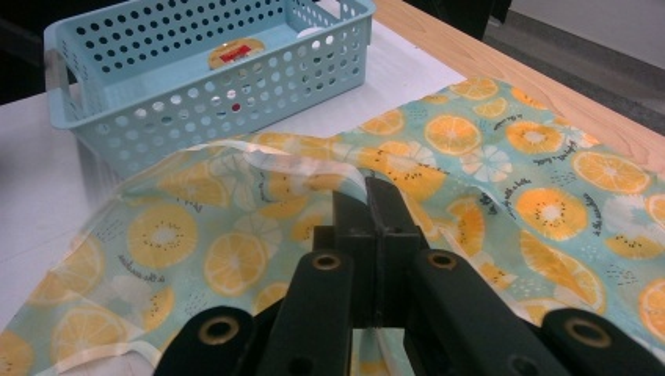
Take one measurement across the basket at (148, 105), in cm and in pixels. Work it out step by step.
Real span ≈ 28.2 cm
Opposite edges: (50, 110), (370, 20)
Span in pixels = √((370 − 50)² + (110 − 20)²) = 332 px
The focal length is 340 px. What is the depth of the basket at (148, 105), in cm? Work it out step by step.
Distance from the camera = focal length × real span ÷ span in pixels = 340 × 28.2 ÷ 332 = 28.9 cm
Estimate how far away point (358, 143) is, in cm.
32.1
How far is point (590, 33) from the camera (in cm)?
136.0
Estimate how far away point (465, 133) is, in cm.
31.8
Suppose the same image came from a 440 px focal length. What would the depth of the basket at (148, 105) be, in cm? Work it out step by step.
Distance from the camera = focal length × real span ÷ span in pixels = 440 × 28.2 ÷ 332 = 37.4 cm
